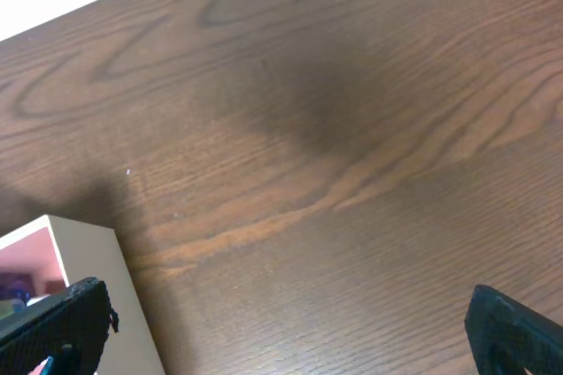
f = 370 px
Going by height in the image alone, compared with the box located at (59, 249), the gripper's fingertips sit lower.
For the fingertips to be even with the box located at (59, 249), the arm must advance 156 millimetres.
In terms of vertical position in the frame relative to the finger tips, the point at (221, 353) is further down.
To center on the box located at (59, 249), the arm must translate left.
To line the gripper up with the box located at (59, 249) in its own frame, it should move 169 millimetres to the left and 93 millimetres down.
